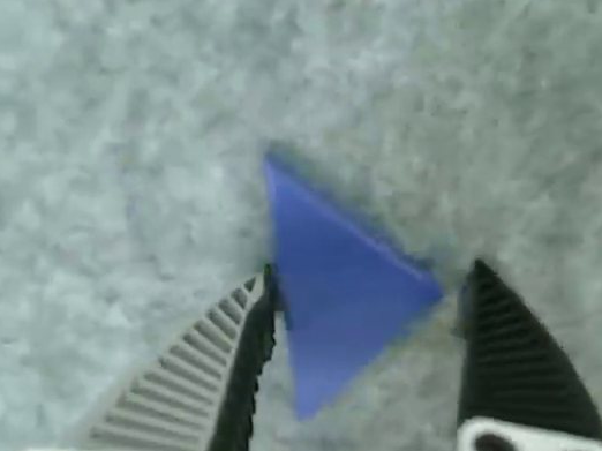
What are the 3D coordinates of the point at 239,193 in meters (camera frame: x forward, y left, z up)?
(0.106, 0.012, 0.007)

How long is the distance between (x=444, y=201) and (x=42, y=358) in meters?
0.098

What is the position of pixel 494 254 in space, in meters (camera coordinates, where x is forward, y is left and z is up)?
(0.113, -0.043, -0.006)

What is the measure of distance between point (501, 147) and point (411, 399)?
0.225ft

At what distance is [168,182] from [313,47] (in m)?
0.038

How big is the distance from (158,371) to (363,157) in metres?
0.055

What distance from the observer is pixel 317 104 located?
0.319 feet

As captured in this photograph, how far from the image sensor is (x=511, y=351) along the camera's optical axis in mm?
93

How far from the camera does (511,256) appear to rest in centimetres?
11.3

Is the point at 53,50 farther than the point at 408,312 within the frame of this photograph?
No

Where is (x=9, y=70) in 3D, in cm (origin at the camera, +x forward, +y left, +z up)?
(9.4, 5.1, 2.7)

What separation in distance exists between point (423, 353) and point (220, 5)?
0.089 meters

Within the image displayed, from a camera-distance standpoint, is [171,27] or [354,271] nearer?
[171,27]

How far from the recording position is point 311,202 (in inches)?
4.06

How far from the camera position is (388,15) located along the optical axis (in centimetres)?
9.0

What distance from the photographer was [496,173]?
0.342 ft

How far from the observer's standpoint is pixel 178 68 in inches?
3.69

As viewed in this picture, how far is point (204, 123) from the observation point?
9.9 cm

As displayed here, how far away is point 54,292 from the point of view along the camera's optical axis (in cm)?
11.6

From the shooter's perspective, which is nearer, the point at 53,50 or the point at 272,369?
the point at 53,50
